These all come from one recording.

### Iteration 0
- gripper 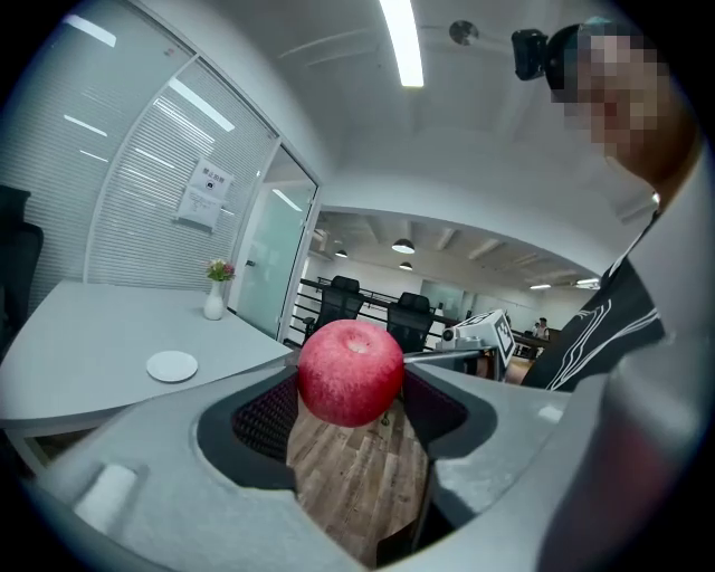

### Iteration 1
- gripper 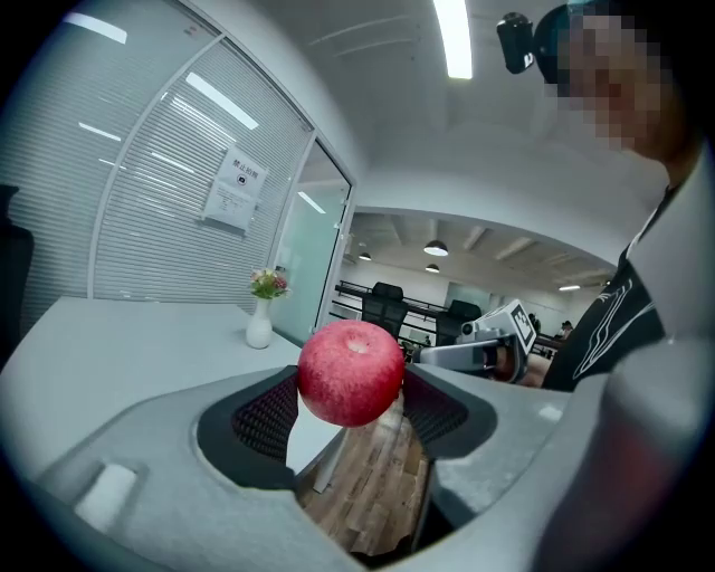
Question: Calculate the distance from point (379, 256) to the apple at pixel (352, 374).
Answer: 5.619 metres

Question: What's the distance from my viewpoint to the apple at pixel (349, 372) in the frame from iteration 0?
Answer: 0.077 metres

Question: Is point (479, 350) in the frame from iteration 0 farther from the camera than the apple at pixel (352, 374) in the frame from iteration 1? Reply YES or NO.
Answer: YES

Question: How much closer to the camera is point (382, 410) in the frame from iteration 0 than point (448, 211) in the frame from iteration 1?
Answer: 1.710 metres

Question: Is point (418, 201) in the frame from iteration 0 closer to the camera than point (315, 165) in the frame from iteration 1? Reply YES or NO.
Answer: NO

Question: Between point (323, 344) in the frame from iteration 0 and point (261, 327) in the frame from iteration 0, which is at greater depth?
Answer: point (261, 327) in the frame from iteration 0

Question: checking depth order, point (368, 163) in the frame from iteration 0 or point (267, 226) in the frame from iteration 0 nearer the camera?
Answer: point (267, 226) in the frame from iteration 0

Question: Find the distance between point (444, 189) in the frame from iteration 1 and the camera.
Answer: 1.835 metres

